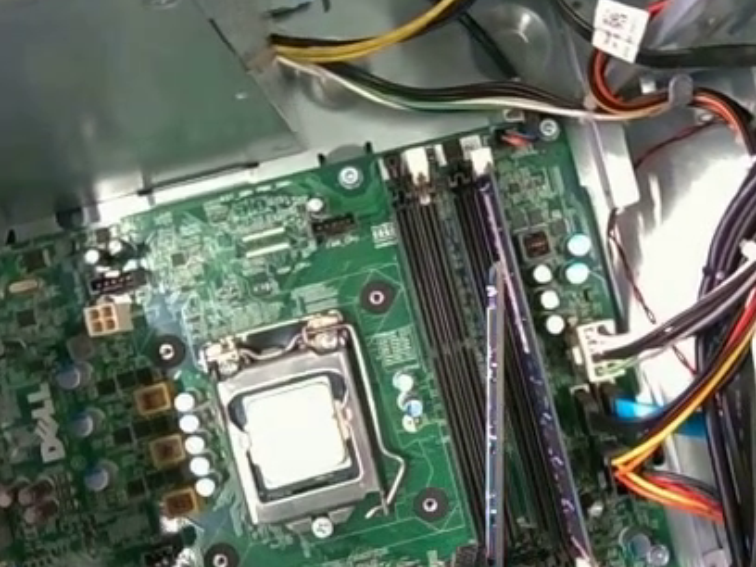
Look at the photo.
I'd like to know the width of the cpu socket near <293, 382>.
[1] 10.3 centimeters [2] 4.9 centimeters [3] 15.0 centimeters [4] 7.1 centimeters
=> [2]
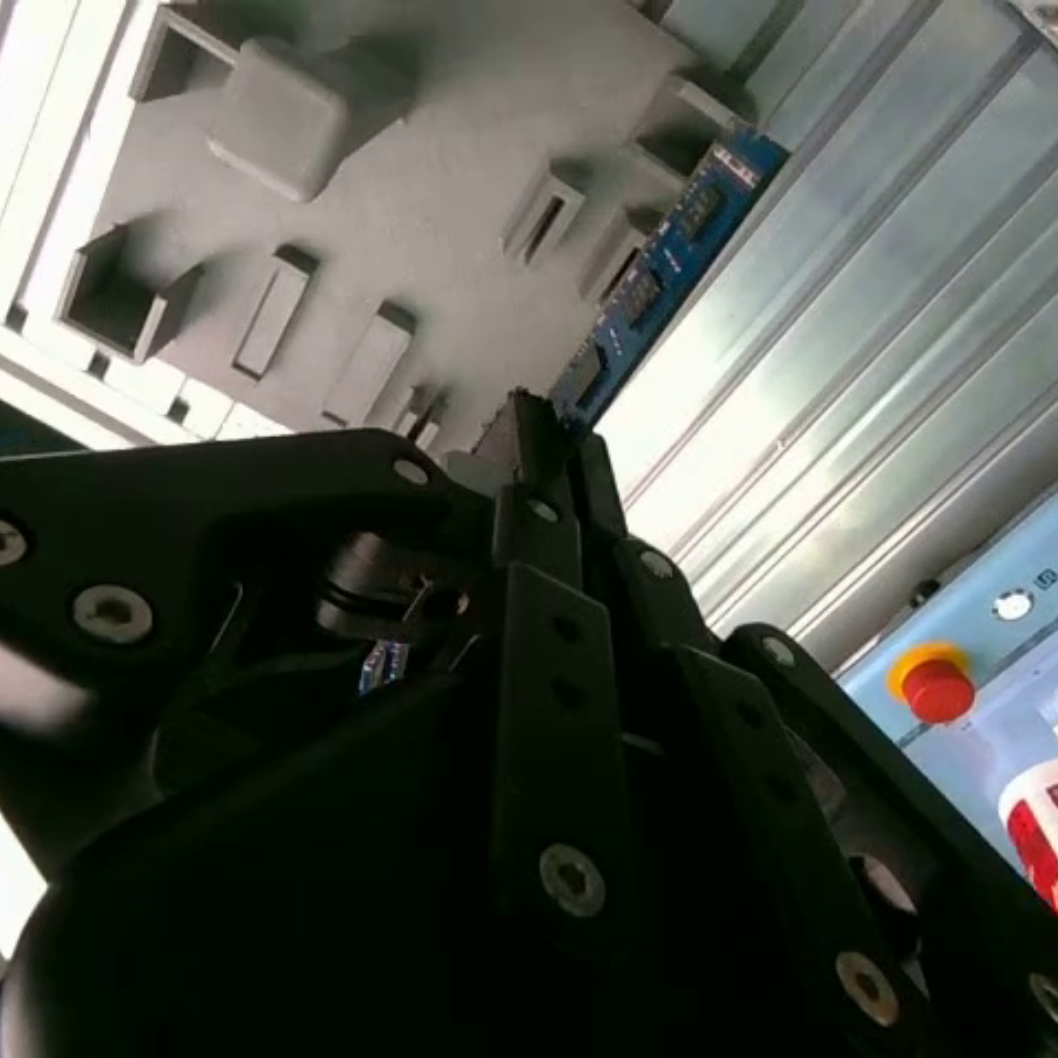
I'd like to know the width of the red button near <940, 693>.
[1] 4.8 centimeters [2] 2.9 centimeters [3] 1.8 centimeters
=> [2]
